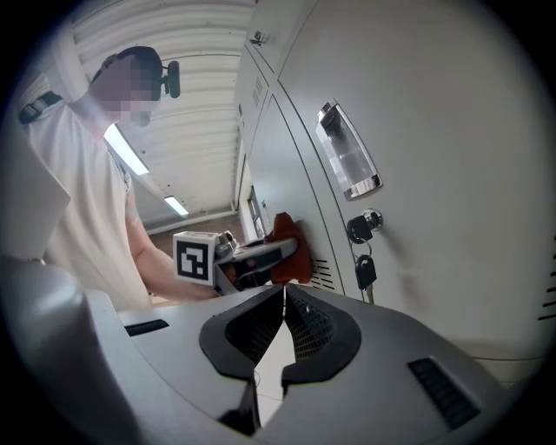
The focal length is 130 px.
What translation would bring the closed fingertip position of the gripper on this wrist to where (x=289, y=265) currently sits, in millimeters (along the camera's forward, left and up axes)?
(102, -22, -22)

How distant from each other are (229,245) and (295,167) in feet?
0.54

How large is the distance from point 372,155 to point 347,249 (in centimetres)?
10.2

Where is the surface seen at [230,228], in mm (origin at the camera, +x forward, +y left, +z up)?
(3909, 1536, -249)

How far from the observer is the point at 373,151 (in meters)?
0.09

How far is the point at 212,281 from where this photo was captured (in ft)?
0.51

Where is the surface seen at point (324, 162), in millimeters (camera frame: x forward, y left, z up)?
(143, -52, 67)

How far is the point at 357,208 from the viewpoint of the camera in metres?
0.12

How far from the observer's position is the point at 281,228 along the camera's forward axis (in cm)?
21.6

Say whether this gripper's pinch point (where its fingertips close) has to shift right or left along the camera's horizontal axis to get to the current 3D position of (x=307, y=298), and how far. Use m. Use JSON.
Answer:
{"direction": "right", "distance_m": 0.025}

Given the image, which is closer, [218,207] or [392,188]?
[392,188]

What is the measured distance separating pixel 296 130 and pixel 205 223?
4.23 metres

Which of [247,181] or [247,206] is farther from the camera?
[247,206]

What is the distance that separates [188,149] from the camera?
1677 mm

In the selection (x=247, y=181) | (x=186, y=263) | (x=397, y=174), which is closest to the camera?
(x=397, y=174)

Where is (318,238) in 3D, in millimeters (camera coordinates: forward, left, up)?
(186, -56, -27)

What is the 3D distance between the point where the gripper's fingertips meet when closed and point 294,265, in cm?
10.8

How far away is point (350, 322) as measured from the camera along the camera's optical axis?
0.05 metres

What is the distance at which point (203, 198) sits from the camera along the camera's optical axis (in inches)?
125.01

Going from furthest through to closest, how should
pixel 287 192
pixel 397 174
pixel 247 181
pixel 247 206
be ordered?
pixel 247 206, pixel 247 181, pixel 287 192, pixel 397 174

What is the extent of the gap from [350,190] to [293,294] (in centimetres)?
10.8

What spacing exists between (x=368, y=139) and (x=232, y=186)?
344.2 centimetres

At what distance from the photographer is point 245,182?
2.91 metres

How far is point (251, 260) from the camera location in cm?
18.5

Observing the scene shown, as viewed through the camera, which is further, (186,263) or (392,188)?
(186,263)

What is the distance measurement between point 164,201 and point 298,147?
368.9 cm

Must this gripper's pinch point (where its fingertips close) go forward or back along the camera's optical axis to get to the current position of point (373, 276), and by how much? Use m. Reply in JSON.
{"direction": "back", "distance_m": 0.019}
